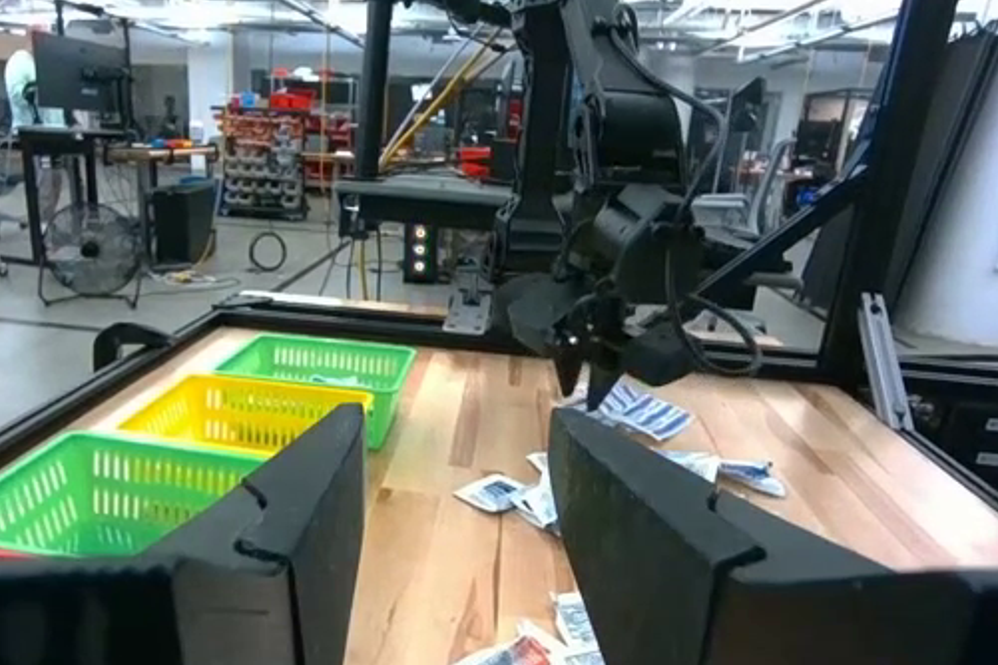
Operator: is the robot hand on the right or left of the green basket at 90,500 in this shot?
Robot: Right
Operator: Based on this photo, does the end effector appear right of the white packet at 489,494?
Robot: No
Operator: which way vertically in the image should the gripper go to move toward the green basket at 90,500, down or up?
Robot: Down
